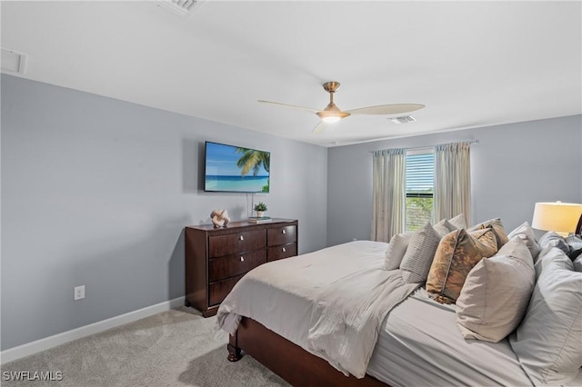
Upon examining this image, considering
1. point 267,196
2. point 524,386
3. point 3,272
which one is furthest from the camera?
point 267,196

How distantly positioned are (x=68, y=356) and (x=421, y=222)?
4.62m

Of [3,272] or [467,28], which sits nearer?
[467,28]

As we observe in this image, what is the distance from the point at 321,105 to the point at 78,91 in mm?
2379

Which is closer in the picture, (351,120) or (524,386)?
(524,386)

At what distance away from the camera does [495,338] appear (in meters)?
1.24

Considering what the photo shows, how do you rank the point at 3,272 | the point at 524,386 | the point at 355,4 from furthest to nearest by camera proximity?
the point at 3,272 → the point at 355,4 → the point at 524,386

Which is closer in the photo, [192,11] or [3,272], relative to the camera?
[192,11]

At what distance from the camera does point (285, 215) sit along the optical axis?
477 cm

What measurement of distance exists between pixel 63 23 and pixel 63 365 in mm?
2468

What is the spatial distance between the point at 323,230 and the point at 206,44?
14.3ft

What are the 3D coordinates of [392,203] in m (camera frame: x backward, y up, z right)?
(-4.67, -0.18, 1.72)

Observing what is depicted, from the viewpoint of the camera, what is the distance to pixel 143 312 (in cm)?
302

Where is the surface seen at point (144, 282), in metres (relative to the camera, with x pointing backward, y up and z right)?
(-3.06, -0.99, -1.63)

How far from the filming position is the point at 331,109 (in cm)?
233

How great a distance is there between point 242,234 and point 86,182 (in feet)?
5.48

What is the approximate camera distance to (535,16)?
1.51 m

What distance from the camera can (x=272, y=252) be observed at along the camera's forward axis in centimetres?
377

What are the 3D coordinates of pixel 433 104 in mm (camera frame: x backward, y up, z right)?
(-2971, 965, 1534)

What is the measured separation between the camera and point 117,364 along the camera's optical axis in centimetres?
218

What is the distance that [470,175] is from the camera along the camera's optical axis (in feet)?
13.0

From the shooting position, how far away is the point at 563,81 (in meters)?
2.36

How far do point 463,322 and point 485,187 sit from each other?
325 centimetres
